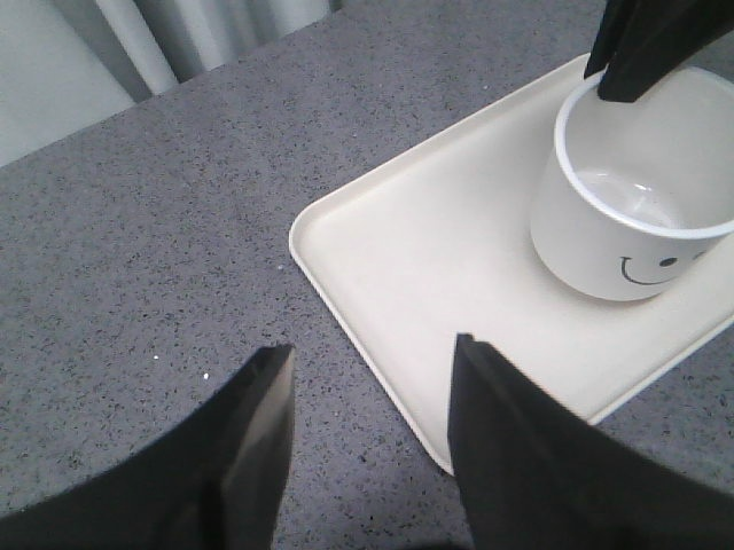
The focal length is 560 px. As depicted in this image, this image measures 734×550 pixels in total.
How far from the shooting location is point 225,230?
15.98 inches

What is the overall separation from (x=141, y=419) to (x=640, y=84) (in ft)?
1.03

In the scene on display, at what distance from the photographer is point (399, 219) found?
38.3 cm

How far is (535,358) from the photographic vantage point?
306mm

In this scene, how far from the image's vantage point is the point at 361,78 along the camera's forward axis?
19.41 inches

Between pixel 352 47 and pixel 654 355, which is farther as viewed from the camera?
pixel 352 47

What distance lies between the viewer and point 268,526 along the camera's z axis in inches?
3.86

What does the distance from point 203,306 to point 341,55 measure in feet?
0.91

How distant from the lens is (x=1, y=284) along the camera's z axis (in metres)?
0.41

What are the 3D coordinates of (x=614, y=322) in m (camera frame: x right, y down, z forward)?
(0.136, 0.040, 0.312)

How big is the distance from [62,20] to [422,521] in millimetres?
448

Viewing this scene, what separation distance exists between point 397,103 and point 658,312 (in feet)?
0.84

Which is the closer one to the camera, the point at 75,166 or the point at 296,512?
the point at 296,512

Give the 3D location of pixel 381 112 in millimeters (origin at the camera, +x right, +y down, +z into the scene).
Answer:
(11, -112, 460)

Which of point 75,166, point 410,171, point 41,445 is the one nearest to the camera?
point 41,445

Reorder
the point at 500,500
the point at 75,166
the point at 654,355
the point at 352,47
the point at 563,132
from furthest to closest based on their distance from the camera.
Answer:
the point at 352,47
the point at 75,166
the point at 654,355
the point at 563,132
the point at 500,500

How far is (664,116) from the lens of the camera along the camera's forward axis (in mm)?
290

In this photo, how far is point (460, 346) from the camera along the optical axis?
117mm

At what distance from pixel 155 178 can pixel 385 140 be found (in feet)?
0.61

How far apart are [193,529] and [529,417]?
49 millimetres

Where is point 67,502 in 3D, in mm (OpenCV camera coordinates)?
(-34, 29, 65)

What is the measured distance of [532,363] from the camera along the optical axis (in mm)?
305

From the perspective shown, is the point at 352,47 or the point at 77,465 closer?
the point at 77,465
